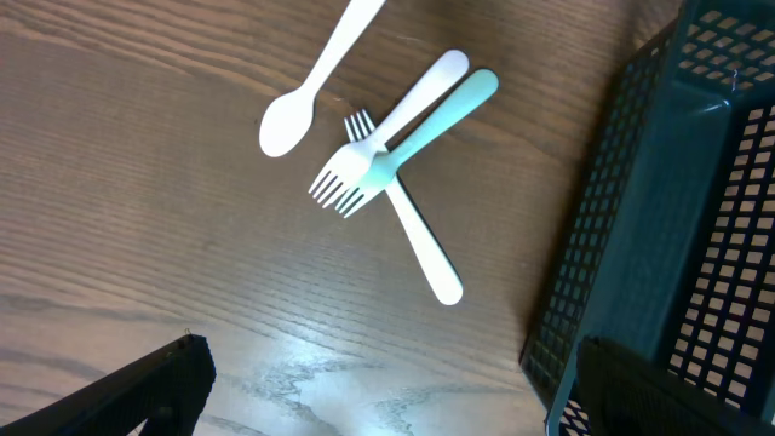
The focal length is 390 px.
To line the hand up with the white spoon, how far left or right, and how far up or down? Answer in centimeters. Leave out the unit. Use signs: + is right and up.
[-7.8, 0.8]
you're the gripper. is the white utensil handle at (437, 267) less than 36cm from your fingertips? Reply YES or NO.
YES
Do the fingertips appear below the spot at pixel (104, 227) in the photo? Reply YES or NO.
YES
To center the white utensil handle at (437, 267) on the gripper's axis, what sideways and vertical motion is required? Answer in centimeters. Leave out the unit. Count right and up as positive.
[3.7, -9.6]
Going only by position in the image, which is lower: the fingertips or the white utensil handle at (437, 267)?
the fingertips
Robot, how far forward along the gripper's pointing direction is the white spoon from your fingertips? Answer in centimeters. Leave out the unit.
22.6
